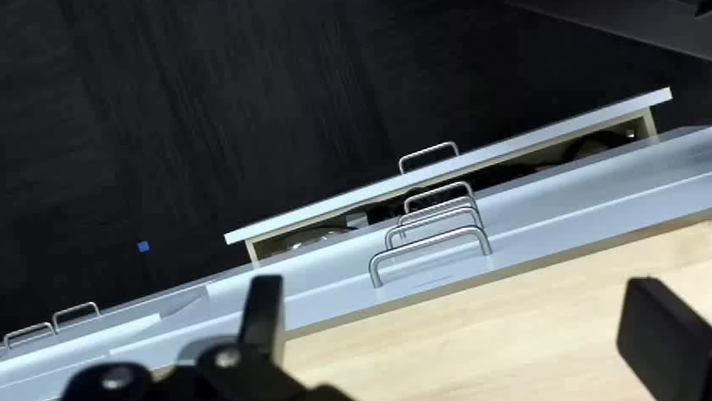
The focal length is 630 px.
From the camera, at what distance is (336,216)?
3.777ft

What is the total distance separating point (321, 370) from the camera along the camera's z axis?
1.500 feet

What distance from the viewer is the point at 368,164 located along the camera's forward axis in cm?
135.6

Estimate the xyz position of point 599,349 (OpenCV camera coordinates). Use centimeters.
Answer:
(16.6, 10.2, 42.6)

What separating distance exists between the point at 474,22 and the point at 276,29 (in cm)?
41.5

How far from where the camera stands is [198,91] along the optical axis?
140.4cm

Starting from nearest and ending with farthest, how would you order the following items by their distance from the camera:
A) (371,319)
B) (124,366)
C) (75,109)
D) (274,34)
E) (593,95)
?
(124,366), (371,319), (593,95), (274,34), (75,109)

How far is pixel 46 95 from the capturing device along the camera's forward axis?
4.804 feet

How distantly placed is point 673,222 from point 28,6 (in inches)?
58.41

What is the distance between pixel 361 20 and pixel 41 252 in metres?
0.942

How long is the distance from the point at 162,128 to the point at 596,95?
93.2 centimetres

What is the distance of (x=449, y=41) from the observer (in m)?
1.308

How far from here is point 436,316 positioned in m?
0.441

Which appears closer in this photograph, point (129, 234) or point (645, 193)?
point (645, 193)

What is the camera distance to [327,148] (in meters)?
1.368

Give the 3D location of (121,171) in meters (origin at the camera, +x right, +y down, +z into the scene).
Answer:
(-0.548, -0.068, 1.452)

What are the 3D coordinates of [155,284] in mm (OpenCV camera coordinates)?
(-476, 200, 1463)

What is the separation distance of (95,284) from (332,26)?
0.826 metres

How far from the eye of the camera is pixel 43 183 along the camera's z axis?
1.487m

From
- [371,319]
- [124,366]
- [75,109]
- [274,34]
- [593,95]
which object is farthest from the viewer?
[75,109]

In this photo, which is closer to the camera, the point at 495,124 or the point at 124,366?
the point at 124,366

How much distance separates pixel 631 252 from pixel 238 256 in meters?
1.110
